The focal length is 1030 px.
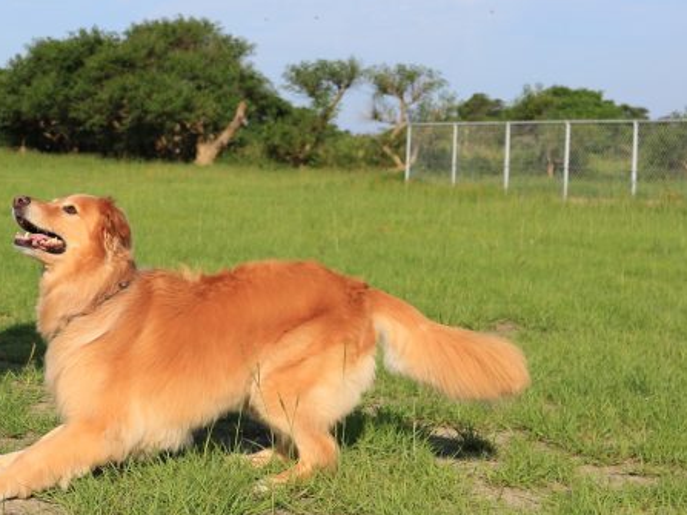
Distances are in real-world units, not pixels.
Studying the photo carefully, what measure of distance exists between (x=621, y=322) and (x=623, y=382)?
1.97m

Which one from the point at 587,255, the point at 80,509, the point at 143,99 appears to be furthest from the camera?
the point at 143,99

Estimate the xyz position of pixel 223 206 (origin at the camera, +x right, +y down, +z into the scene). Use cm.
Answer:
(-189, -80, 1620)

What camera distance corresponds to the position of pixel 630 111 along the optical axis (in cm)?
4757

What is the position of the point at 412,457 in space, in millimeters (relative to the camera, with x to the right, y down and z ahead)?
(252, 733, 3889)

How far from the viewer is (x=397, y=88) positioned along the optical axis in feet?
114

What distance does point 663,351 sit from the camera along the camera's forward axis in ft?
20.0

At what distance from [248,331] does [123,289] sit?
51 cm

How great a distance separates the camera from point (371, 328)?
390 cm

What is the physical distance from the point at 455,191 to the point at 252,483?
17090mm

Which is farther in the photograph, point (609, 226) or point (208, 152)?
point (208, 152)

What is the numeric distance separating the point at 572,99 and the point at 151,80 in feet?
69.1

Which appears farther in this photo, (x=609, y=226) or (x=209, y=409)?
(x=609, y=226)

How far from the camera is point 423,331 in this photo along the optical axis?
12.8ft

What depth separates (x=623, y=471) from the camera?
13.1ft

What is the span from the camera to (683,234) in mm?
12874

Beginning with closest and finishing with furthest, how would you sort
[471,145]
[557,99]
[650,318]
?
[650,318] → [471,145] → [557,99]

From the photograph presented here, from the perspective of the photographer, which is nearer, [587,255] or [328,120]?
[587,255]

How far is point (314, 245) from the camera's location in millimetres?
11297

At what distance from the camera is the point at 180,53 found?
118 ft

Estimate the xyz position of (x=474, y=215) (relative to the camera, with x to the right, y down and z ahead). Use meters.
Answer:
(1.92, -0.62, 15.29)

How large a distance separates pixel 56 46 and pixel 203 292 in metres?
36.9

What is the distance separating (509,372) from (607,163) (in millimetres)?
15508
